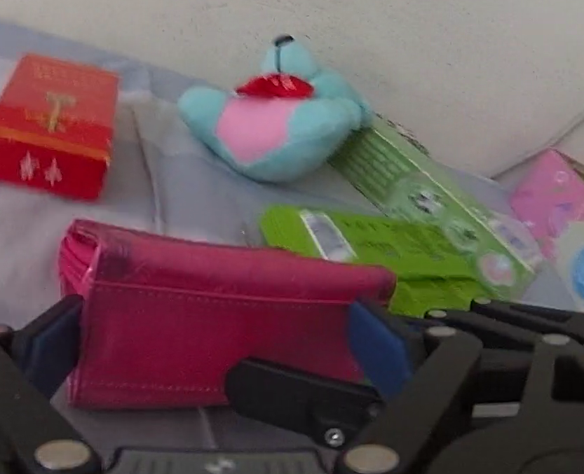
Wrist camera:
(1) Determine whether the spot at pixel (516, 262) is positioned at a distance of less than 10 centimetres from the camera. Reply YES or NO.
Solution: NO
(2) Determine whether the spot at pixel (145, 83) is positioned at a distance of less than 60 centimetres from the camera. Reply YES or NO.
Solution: YES
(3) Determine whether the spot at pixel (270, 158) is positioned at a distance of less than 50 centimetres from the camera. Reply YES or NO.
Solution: YES
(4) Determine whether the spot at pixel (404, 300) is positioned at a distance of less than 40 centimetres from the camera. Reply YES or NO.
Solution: YES
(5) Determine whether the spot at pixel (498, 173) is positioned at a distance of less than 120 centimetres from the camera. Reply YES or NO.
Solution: YES
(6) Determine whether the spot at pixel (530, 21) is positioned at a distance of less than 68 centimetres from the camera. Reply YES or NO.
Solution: YES
